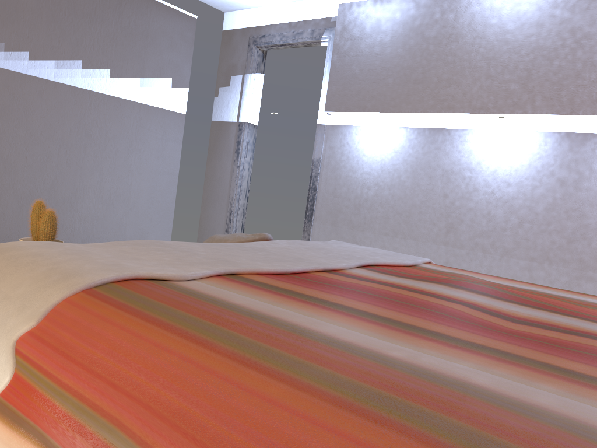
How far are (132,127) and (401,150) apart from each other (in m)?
2.32

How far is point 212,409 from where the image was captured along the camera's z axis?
27.1 inches

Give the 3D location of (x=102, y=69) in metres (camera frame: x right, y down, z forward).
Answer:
(-1.59, -1.26, 4.21)

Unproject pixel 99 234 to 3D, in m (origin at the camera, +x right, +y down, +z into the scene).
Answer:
(-1.69, 0.09, 4.40)

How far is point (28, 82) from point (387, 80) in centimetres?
262

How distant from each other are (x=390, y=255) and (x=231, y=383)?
1544mm

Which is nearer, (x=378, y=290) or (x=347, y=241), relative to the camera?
(x=378, y=290)

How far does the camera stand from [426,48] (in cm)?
355

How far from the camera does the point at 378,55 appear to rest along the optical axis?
12.4ft

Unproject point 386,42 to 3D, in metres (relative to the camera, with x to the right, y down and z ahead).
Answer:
(0.64, -1.31, 3.74)

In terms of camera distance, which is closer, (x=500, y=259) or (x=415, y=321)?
(x=415, y=321)

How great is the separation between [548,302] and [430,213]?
7.16 ft

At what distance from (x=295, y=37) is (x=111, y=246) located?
3.53 metres

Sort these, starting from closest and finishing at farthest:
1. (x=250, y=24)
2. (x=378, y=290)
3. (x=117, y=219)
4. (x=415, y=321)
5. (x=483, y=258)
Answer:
(x=415, y=321), (x=378, y=290), (x=483, y=258), (x=117, y=219), (x=250, y=24)

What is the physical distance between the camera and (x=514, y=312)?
1.38m

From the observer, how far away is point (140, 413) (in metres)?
0.73

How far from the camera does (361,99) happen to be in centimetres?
386

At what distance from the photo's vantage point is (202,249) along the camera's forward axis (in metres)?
1.64

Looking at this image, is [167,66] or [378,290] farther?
[167,66]

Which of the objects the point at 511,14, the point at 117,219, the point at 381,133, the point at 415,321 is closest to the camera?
the point at 415,321

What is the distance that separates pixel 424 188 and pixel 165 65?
2.58 meters

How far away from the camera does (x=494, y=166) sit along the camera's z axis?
3.46 metres

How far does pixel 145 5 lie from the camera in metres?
4.43
